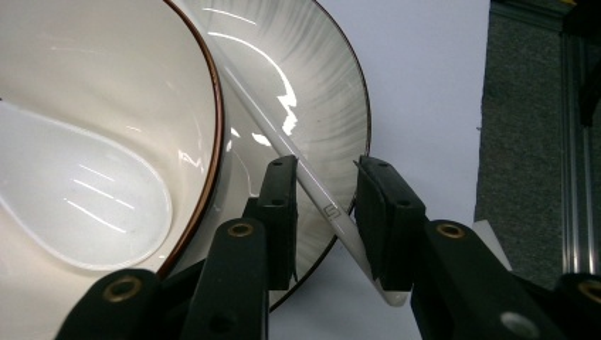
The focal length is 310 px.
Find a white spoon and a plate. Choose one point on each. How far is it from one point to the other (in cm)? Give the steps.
White spoon: at (77, 213), depth ≈ 11.0 cm
Plate: at (333, 119), depth ≈ 13.6 cm
Difference in the image plane ≈ 10.2 cm
Depth difference = 13.6 - 11.0 = 2.6 cm
Distance = √(difference in the image plane² + depth difference²) = √(10.2² + 2.6²) = 10.5 cm
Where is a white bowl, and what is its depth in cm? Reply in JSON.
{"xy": [107, 106], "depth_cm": 12.0}
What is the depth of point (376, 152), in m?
0.156
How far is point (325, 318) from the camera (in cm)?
13.2
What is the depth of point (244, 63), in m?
0.155
